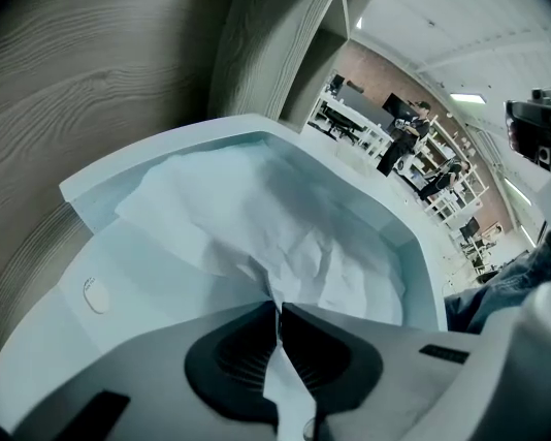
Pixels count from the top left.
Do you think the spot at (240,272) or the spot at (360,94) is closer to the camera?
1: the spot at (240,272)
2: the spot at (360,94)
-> 1
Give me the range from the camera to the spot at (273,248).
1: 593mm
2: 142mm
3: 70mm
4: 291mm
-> 2
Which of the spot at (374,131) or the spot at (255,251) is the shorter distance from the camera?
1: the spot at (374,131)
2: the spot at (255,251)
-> 2
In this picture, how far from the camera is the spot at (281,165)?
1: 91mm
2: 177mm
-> 2
